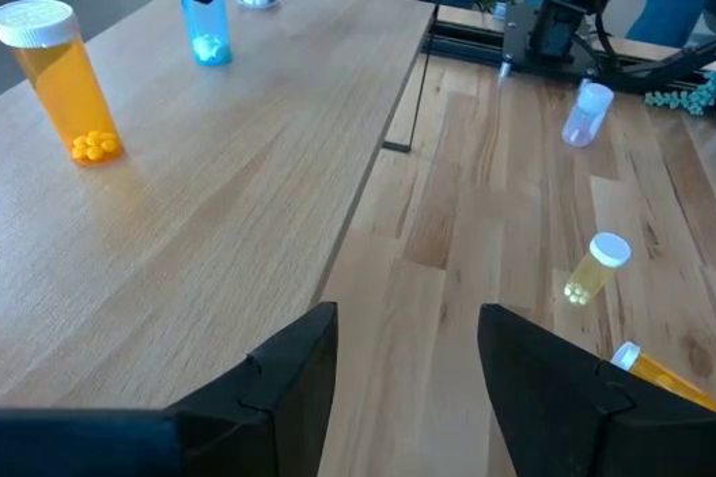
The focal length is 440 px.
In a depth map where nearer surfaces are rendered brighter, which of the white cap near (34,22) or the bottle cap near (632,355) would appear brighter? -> The white cap
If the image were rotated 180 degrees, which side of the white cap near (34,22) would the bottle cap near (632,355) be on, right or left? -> Left
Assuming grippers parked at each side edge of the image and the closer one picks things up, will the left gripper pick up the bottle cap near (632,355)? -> No
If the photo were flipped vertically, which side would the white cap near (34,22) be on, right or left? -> Left
